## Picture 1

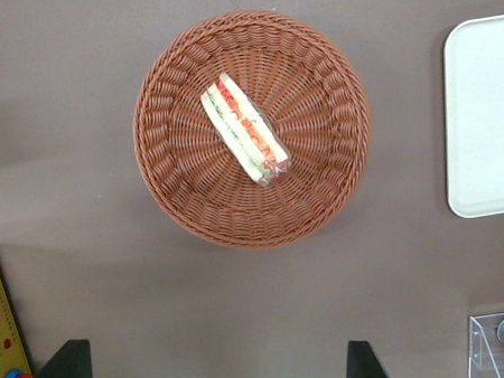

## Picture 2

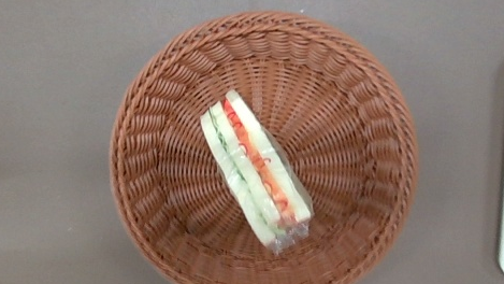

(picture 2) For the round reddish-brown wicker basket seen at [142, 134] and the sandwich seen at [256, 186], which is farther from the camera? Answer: round reddish-brown wicker basket
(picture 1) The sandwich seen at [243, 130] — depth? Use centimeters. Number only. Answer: 49.5
